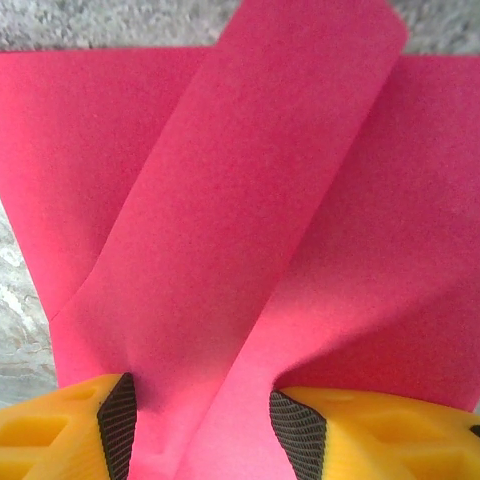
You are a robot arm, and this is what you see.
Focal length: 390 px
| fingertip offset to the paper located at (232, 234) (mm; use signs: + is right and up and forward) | +3, +43, -6 |
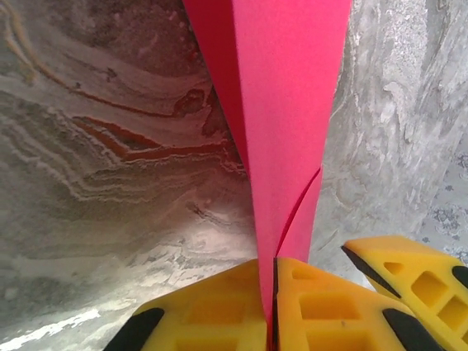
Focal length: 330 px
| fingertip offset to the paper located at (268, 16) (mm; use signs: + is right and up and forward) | -1, +67, +25 |
